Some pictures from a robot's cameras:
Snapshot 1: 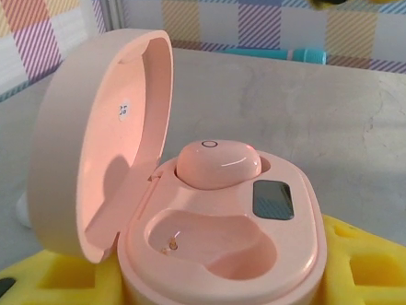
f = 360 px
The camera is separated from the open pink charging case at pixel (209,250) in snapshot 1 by 6.7 centimetres.
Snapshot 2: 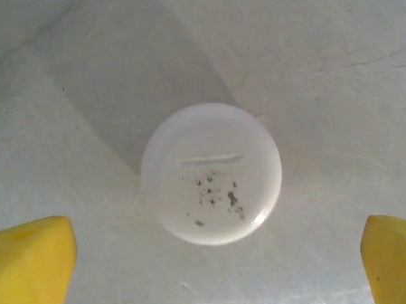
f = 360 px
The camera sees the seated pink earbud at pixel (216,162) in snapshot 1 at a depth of 8.6 centimetres.
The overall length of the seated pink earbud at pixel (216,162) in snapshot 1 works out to 2.1 centimetres.
